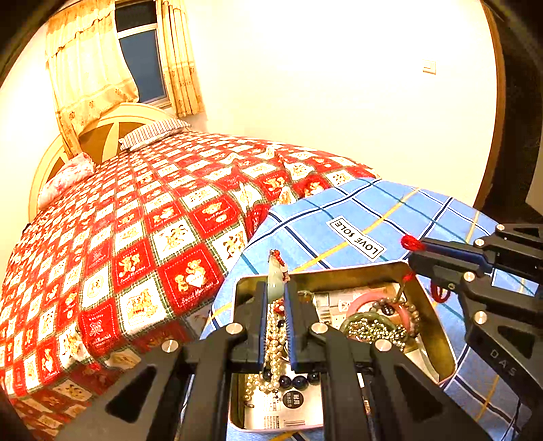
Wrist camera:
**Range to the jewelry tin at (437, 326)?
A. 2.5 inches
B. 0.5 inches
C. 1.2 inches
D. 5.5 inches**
D

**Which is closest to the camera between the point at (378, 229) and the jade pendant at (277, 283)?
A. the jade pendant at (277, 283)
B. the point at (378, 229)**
A

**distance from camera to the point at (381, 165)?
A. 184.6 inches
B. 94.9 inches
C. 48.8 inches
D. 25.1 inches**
C

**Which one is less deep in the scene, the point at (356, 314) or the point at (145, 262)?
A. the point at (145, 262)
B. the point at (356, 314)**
B

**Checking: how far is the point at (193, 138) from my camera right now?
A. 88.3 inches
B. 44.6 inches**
B

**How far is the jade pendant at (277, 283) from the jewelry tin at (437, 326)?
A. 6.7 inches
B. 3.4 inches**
A

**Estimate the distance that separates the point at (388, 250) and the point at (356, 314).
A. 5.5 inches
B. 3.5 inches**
A

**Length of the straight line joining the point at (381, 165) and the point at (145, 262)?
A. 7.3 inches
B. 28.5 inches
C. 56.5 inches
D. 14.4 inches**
C

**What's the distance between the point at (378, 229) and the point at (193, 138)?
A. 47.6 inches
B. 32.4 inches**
A

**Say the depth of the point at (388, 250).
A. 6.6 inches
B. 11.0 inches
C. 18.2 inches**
B

